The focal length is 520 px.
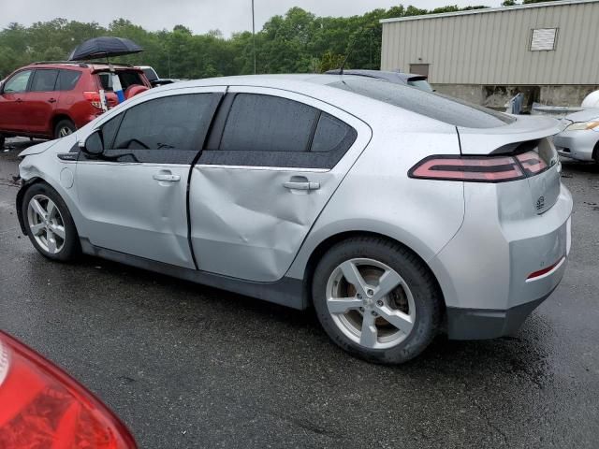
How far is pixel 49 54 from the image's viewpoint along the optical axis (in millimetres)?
75688

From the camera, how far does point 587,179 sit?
26.4 feet

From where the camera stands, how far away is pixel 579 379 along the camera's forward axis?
267 centimetres

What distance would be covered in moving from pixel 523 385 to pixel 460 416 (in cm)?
46

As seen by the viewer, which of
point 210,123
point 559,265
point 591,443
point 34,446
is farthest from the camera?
point 210,123

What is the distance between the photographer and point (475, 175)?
2.38 meters

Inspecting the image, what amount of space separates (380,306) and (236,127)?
1360 mm

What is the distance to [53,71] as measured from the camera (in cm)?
1016

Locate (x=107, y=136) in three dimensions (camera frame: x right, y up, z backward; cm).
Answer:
(-140, 64, -378)

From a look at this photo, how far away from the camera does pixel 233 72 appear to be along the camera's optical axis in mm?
79188

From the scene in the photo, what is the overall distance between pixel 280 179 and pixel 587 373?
1919 millimetres

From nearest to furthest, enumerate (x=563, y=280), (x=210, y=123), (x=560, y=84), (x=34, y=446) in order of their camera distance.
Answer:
(x=34, y=446) → (x=210, y=123) → (x=563, y=280) → (x=560, y=84)

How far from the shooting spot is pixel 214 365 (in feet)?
9.34

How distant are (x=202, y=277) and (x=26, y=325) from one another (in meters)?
1.15

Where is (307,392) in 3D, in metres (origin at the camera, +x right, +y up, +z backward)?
(0.04, -0.84, -2.60)

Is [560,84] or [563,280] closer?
[563,280]

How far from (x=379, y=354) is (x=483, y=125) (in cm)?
134

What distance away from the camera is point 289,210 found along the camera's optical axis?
112 inches

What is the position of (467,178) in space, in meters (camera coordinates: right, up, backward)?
(0.77, 0.21, -2.39)

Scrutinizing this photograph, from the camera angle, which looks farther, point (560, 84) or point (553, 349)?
point (560, 84)

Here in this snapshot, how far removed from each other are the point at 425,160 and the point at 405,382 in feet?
3.72

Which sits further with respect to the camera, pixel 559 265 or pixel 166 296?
pixel 166 296

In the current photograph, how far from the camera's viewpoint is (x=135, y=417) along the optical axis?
2408 millimetres
